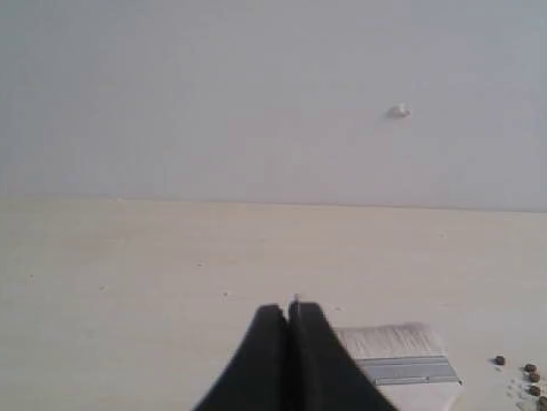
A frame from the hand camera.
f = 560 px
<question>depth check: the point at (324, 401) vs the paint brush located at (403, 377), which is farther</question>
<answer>The paint brush located at (403, 377).</answer>
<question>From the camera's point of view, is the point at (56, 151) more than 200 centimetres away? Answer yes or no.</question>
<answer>No.</answer>
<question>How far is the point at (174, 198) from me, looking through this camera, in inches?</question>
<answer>27.7 inches.</answer>
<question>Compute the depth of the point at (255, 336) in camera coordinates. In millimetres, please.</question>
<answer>100 millimetres.</answer>
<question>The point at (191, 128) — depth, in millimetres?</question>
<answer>659 millimetres.</answer>
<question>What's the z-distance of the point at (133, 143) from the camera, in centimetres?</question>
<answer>67.0 centimetres.</answer>
